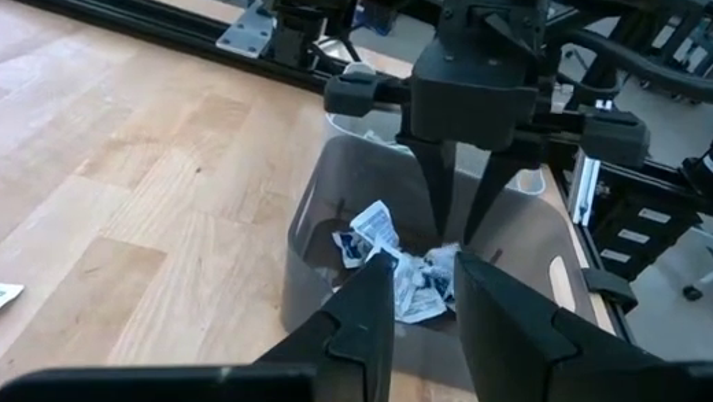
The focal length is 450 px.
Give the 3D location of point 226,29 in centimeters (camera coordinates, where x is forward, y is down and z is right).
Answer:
(55.7, -21.5, -16.2)

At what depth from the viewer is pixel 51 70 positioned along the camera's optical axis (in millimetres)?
430

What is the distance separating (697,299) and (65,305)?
2316 millimetres

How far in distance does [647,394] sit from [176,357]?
274 mm

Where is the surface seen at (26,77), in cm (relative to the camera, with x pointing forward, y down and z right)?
(41.4, -11.3, -30.0)

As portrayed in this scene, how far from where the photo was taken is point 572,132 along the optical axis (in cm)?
23.7

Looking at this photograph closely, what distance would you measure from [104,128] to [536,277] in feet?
1.265

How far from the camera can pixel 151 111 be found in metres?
0.428

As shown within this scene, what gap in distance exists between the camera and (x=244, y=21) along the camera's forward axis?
57.3 cm

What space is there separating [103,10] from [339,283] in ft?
1.404

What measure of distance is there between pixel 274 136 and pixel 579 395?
425mm

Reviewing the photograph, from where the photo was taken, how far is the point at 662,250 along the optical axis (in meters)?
0.632

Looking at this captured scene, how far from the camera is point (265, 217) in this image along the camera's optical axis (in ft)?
1.206

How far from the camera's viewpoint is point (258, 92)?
0.503m

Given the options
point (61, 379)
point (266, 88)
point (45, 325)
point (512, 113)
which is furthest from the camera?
point (266, 88)

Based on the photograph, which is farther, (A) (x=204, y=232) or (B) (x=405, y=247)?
(B) (x=405, y=247)

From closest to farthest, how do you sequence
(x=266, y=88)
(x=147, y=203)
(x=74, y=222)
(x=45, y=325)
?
(x=45, y=325)
(x=74, y=222)
(x=147, y=203)
(x=266, y=88)

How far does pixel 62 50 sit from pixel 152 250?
0.929 feet

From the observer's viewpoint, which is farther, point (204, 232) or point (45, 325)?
point (204, 232)

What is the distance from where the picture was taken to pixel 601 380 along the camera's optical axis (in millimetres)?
46

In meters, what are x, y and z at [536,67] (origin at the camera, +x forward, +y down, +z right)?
(0.203, -0.063, 0.085)

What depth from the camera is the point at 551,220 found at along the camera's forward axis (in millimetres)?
347

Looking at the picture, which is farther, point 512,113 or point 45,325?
point 45,325
